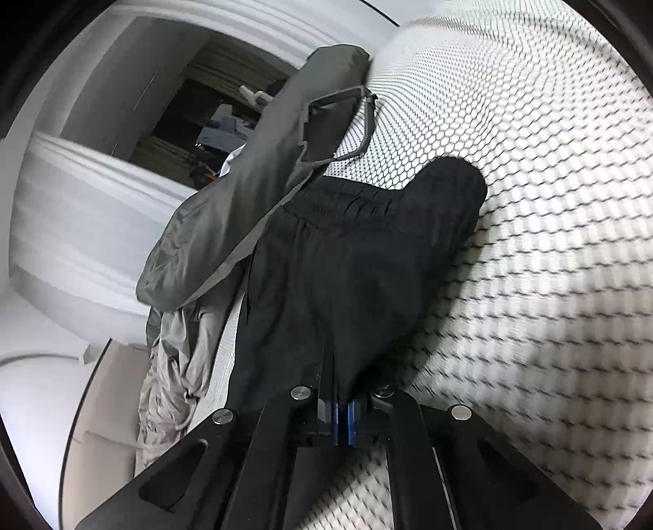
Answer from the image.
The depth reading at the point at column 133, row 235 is 147 centimetres.
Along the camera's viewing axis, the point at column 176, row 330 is 68 centimetres out.
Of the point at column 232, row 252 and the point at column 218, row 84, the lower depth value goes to the point at column 232, row 252.
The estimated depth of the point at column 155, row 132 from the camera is 276 centimetres.
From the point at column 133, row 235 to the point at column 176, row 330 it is 138 centimetres.
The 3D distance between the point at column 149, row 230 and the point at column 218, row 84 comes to 294 centimetres.
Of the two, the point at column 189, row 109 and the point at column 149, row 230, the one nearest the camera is the point at column 149, row 230.
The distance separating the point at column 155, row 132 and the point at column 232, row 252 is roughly 411 centimetres.
